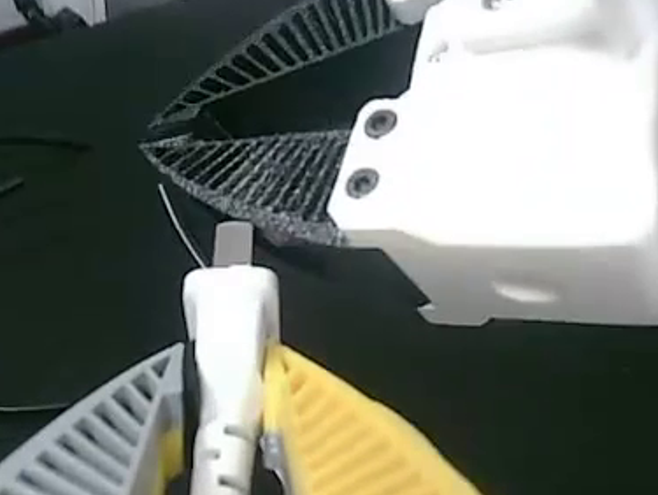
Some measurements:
The white plug @ column 230, row 309 lies at roughly 11.6cm from the camera.
Seen from the camera, the point at column 622, row 383 lies at a depth of 33.4cm.
The distance from the camera to the point at column 207, row 55 comes out to 49.7cm.
The camera depth at the point at column 227, row 448 is 11.1cm.
The range from the camera to the point at column 499, row 441 is 31.1cm.
The depth offset of the point at column 64, row 74 relative to the point at column 216, row 306 is 35.3cm.
